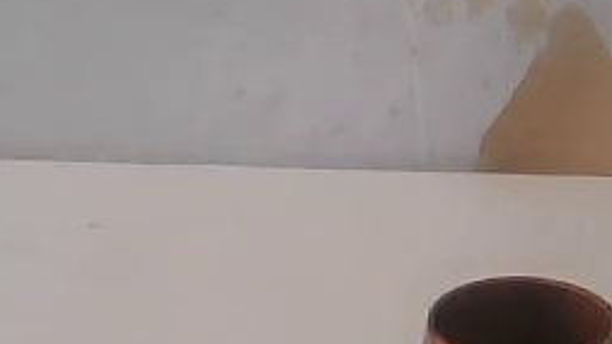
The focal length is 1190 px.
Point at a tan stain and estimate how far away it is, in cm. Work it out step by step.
Location: (581, 115)
Endpoints: (574, 6), (574, 173)
Apparent size = 173 - 6 = 167 px
Real size ≈ 9.8 cm
Depth = focal length × real size / apparent size = 1190 × 9.8 / 167 = 69.8 cm
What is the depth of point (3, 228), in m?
0.662
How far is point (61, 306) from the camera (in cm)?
57.9
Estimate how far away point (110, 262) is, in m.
0.621
